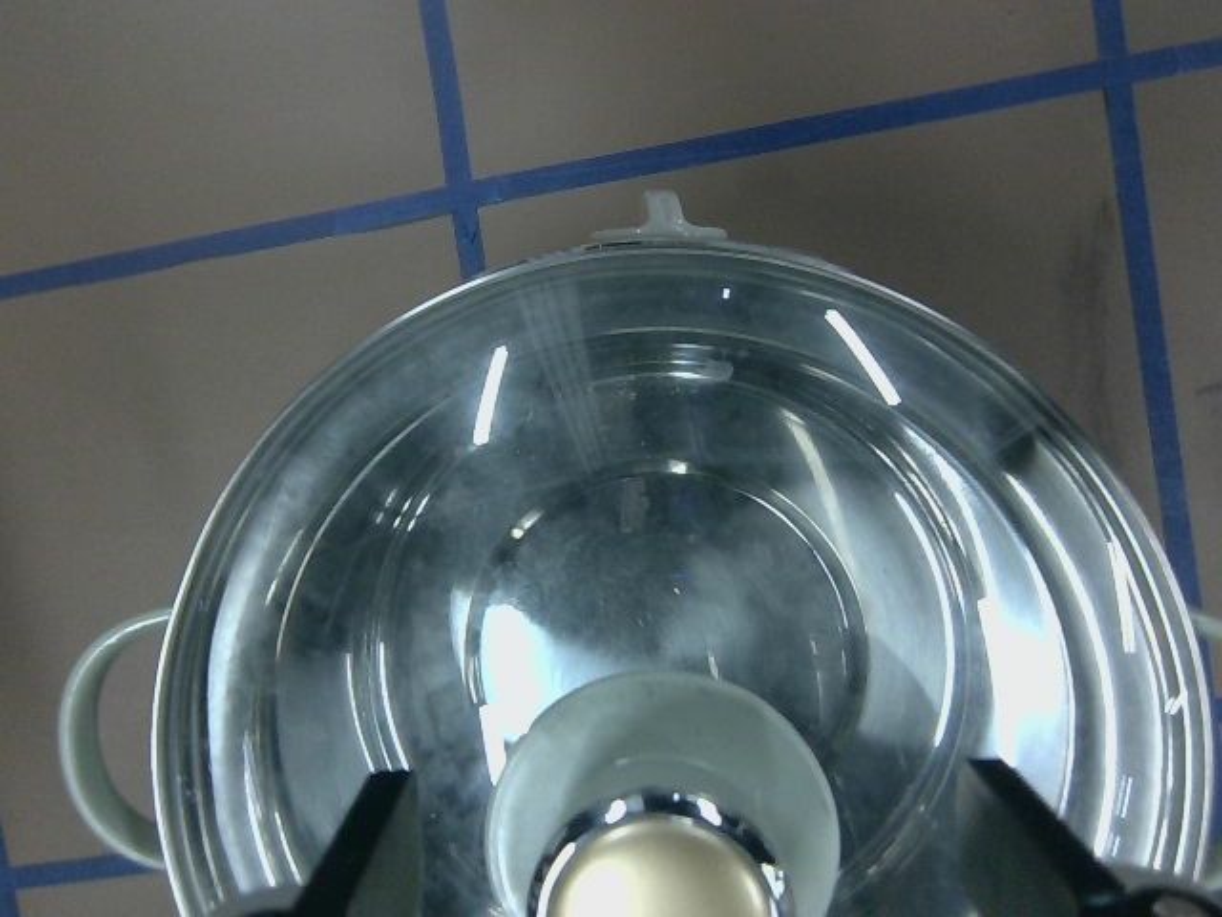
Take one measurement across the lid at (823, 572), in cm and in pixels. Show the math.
Physical size ≈ 22.7 cm
Edge pixels: (188, 577), (1168, 570)
Apparent size = √((1168 - 188)² + (577 - 570)²) = 980 px
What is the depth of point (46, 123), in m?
0.35
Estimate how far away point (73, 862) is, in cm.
36.5
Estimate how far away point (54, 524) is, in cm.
35.7
